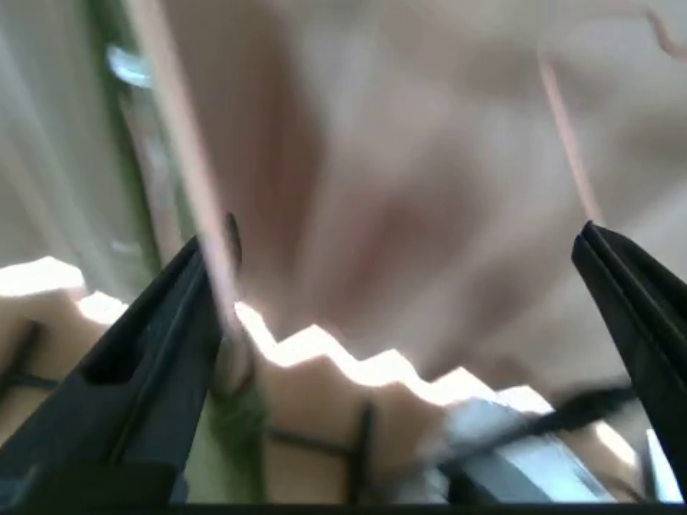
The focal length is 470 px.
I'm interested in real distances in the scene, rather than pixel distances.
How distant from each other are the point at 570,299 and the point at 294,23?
1.833ft

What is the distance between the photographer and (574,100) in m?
0.414

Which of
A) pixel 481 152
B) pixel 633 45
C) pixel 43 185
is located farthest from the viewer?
pixel 43 185

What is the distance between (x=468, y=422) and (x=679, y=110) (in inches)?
19.53

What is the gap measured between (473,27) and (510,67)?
53 millimetres

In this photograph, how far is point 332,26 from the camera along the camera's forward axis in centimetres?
40.2

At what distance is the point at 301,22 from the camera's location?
0.406 m

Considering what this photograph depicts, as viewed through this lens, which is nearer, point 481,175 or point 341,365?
point 481,175

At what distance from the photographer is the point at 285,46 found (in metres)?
0.429

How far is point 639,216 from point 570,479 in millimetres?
393

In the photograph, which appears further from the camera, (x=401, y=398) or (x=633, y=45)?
(x=401, y=398)

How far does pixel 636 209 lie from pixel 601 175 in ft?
0.237

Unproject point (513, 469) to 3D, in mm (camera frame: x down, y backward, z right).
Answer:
(331, -699, 265)

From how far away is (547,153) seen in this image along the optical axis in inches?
18.77

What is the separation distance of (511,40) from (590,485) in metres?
0.593

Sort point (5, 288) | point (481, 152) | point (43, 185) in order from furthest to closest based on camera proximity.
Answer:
point (5, 288)
point (43, 185)
point (481, 152)

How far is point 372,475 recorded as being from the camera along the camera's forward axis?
971 millimetres

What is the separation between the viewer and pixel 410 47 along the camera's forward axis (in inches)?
16.07

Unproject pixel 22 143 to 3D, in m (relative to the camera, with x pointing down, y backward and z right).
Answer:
(-0.146, -0.619, -0.409)

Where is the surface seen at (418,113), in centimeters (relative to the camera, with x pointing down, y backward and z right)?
(-14.8, -47.3, 7.9)

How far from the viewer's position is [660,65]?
1.194 feet

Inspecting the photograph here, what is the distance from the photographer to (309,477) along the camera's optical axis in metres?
0.947

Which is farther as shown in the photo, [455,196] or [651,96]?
[455,196]
